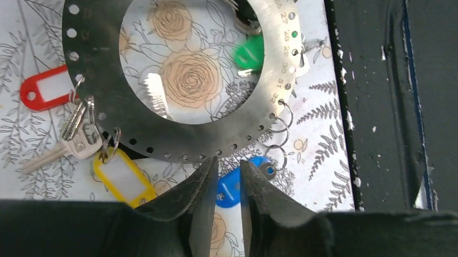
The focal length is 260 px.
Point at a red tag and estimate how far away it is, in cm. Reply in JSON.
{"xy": [32, 99], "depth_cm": 16.0}
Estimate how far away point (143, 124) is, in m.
0.162
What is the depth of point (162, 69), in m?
0.175
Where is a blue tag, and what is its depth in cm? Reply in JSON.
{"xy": [228, 187], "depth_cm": 18.0}
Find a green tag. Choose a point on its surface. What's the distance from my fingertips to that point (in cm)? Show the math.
Where the fingertips would meet: pixel (226, 167), depth ~ 14.9 cm
Green tag: pixel (249, 55), depth ~ 18.2 cm
Forward = object depth - fingertip depth = 18.2 - 14.9 = 3.3 cm
Right of the fingertips ~ 1.5 cm
Down from the fingertips ~ -7.5 cm
Straight-line distance = sqrt(forward**2 + right**2 + down**2) = sqrt(3.3**2 + 1.5**2 + (-7.5)**2) = 8.3 cm
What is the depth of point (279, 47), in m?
0.174
